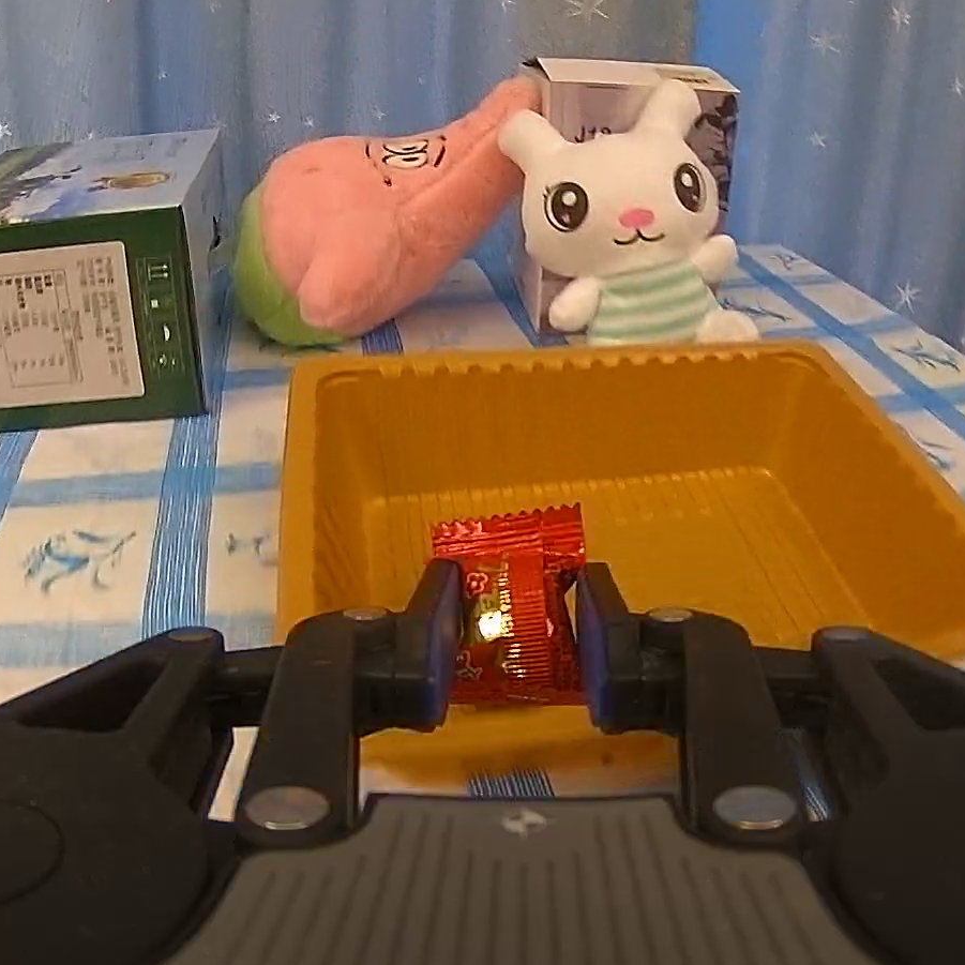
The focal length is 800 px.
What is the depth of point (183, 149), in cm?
54.0
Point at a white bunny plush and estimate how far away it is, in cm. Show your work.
Pixel: (617, 212)
Edge pixels: (529, 253), (718, 204)
Apparent size = sqrt((718 - 529)**2 + (253 - 204)**2) = 195 px
Actual size ~ 12.0 cm
Distance = focal length * actual size / apparent size = 800 * 12.0 / 195 = 49.2 cm
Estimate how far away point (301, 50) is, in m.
0.69
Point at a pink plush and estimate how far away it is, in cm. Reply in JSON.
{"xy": [349, 227], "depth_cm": 48.2}
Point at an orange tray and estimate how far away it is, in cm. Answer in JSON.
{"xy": [742, 483], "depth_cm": 41.2}
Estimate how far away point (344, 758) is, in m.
0.07
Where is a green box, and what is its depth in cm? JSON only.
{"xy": [40, 295], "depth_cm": 38.6}
